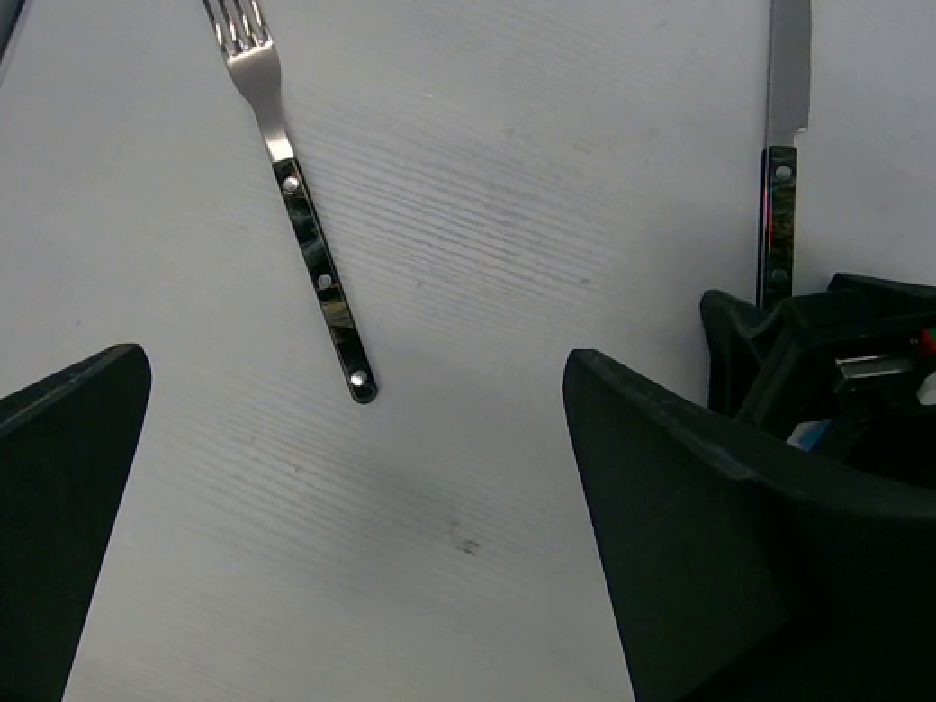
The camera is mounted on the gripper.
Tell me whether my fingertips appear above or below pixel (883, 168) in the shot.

below

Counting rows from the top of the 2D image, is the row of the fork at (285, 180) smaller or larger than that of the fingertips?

smaller

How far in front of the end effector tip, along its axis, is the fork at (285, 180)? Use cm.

around 15.4 cm

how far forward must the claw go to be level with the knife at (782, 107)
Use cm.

around 17.9 cm

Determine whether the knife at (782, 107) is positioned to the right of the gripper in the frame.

yes

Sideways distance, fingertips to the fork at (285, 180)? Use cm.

left by 3.9 cm

